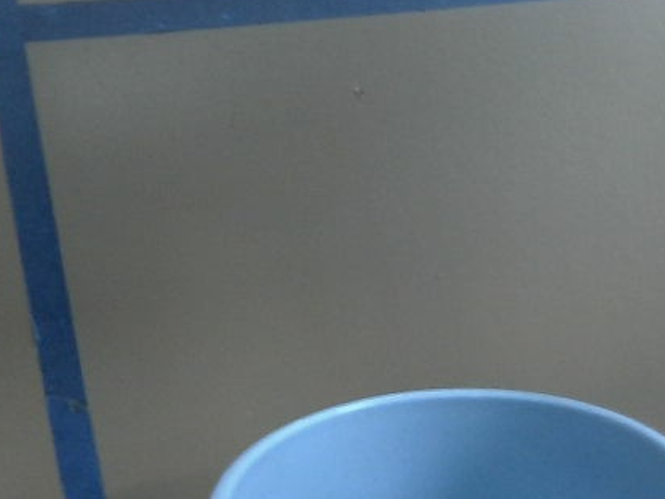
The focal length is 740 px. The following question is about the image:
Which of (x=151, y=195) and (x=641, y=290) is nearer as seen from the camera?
(x=151, y=195)

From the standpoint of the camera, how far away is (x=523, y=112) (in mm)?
221

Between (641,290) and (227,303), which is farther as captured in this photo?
(641,290)

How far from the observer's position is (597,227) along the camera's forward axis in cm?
22.6

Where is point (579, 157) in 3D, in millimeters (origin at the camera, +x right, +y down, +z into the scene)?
(76, -28, 225)

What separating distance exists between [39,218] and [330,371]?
0.087m

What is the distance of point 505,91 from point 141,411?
0.453 ft

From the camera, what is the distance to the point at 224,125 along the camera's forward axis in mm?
205

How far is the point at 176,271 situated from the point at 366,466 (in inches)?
3.30

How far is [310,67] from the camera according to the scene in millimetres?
210

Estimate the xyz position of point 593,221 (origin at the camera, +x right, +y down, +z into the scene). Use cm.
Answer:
(8.1, -0.9, 22.5)

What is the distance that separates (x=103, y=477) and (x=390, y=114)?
4.96 inches

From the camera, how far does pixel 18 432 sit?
7.67 inches

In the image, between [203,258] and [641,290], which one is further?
[641,290]

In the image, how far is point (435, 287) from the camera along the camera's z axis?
216mm

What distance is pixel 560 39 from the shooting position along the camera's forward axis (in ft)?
0.734

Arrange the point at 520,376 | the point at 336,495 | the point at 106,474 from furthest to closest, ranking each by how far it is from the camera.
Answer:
the point at 520,376, the point at 106,474, the point at 336,495

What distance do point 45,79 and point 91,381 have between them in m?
0.079

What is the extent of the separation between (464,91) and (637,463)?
0.120m

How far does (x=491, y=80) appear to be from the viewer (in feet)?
0.720

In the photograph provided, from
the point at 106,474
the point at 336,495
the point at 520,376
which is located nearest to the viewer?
the point at 336,495

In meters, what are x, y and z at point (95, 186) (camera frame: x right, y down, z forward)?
(-0.062, -0.016, 0.199)

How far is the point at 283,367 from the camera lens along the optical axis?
0.207m
